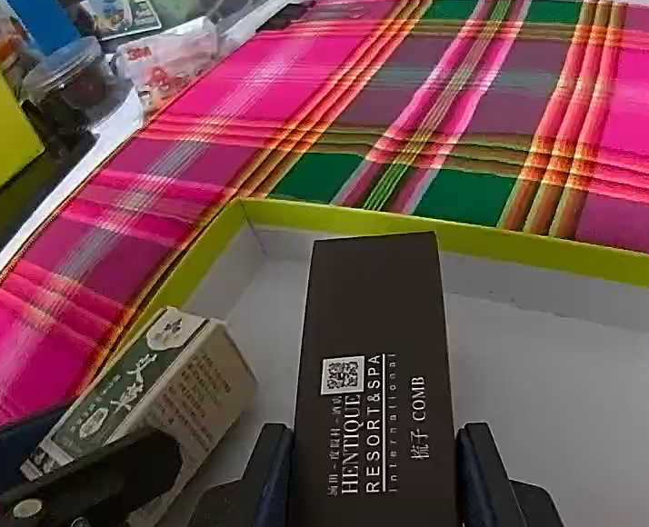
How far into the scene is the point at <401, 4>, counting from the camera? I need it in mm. 403 millimeters.
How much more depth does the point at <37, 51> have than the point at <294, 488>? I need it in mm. 335 millimeters.
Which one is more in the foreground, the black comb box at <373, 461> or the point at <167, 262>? The black comb box at <373, 461>.
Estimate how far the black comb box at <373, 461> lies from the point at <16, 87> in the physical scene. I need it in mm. 439 millimeters.
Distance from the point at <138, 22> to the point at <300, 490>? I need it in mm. 467 millimeters.
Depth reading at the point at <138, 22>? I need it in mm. 456 millimeters.
